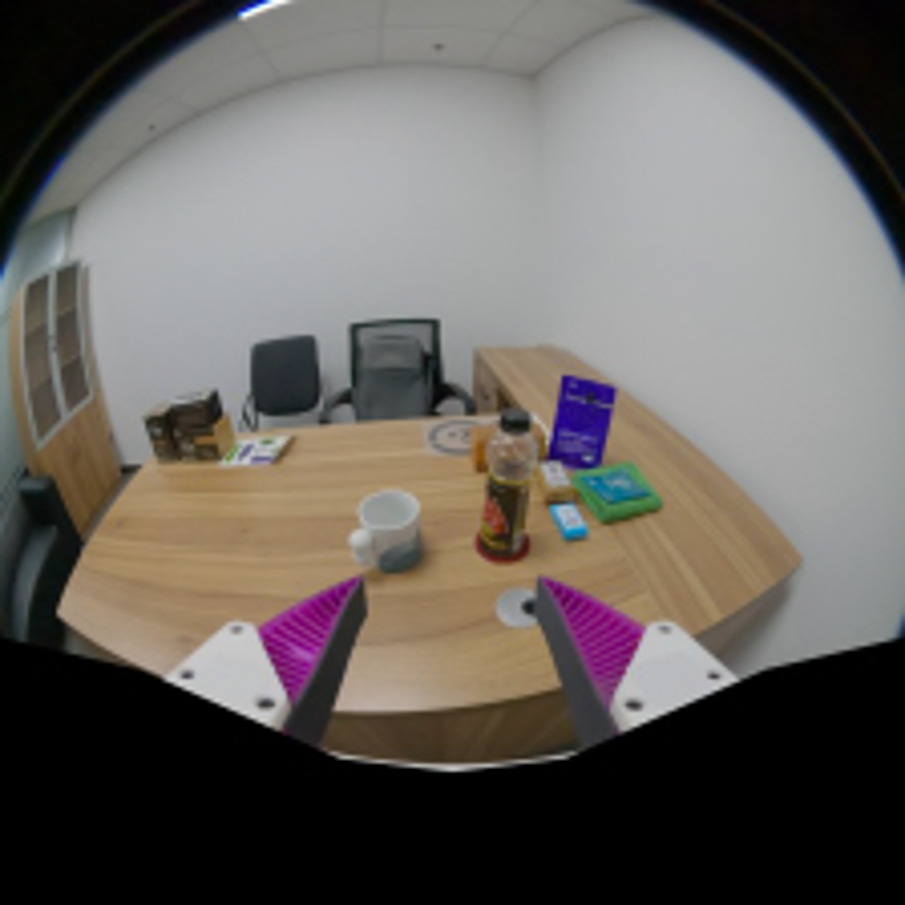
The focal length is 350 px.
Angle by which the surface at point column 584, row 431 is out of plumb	12 deg
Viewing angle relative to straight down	59 deg
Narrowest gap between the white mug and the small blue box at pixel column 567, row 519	23 centimeters
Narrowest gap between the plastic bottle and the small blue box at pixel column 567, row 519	8 centimeters
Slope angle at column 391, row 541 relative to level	89 deg
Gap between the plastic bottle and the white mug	9 centimeters
